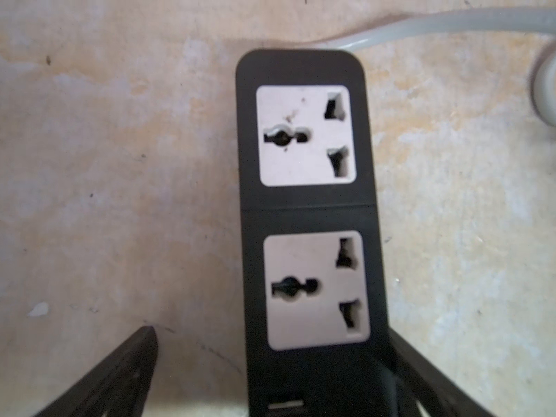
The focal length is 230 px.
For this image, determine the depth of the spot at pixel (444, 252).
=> 12.8 cm.
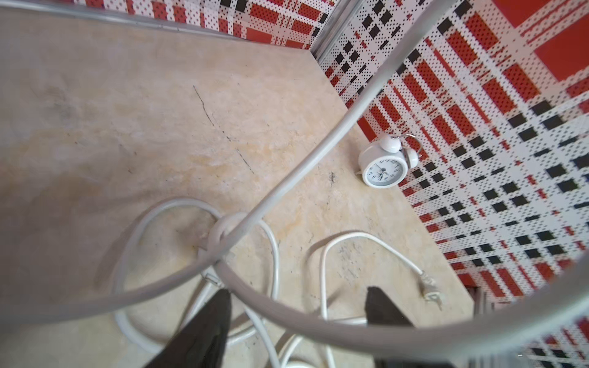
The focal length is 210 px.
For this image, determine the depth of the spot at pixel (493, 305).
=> 51.5 cm.
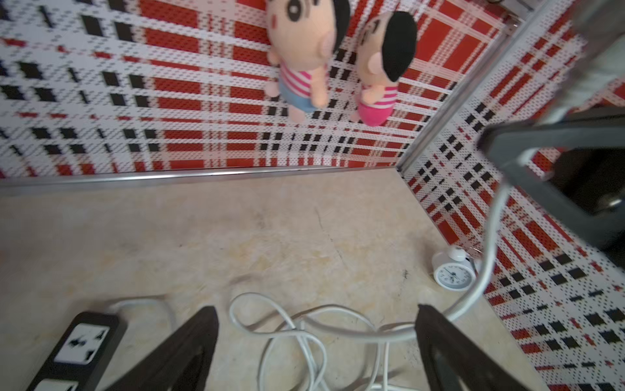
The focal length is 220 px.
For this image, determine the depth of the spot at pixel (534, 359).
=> 54.1 cm.
